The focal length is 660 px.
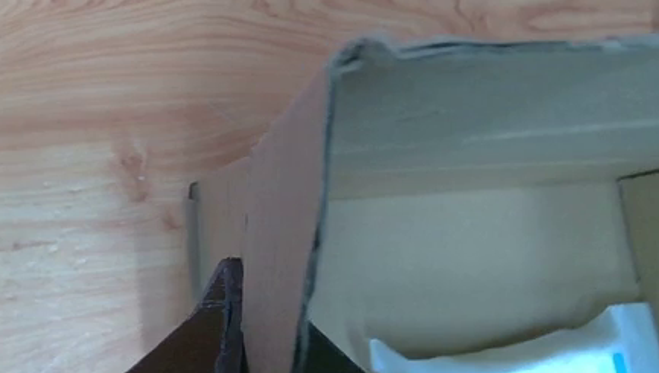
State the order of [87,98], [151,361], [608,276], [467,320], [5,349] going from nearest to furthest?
[151,361] < [5,349] < [87,98] < [467,320] < [608,276]

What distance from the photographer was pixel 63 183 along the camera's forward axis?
320mm

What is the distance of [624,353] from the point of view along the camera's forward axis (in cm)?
35.6

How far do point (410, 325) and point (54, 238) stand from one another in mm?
189

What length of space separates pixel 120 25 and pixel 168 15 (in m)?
0.025

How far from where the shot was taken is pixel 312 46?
361mm

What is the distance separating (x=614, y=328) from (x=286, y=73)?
8.59 inches

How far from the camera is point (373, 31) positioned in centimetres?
37.1

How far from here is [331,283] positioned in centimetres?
34.3

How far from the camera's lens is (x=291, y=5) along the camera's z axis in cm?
36.1

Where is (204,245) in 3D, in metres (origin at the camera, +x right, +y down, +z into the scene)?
(-0.063, 0.030, 0.323)

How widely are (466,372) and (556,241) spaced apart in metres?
0.097

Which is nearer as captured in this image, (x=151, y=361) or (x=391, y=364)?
(x=151, y=361)

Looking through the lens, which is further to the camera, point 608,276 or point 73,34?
point 608,276

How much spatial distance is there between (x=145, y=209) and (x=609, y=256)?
0.258m

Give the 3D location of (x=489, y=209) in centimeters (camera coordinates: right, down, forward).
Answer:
(8.5, 1.3, 36.9)

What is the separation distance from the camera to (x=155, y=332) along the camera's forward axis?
324 mm

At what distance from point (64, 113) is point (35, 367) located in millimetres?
128

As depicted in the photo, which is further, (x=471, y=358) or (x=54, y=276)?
(x=471, y=358)

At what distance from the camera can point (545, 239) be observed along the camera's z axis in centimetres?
37.7

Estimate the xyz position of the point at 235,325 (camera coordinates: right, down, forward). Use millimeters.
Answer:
(-15, 22, 102)

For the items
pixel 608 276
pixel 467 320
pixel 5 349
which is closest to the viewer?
pixel 5 349

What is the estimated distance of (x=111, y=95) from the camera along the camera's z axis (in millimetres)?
330
